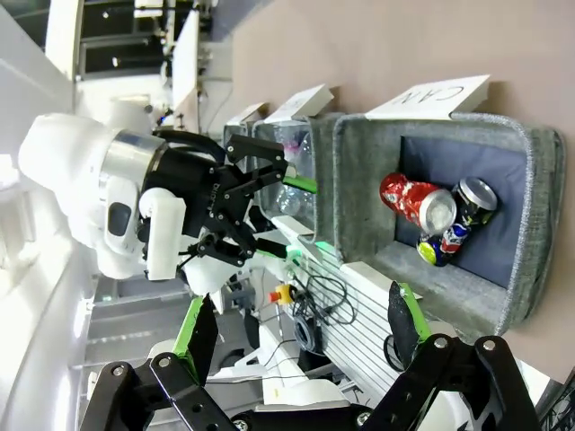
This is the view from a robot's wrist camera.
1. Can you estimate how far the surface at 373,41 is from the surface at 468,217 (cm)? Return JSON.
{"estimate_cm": 33}
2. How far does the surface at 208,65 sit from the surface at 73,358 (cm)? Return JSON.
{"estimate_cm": 370}
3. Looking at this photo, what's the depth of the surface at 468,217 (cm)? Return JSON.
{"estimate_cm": 32}
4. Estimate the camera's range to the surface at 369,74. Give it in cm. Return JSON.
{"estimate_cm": 49}
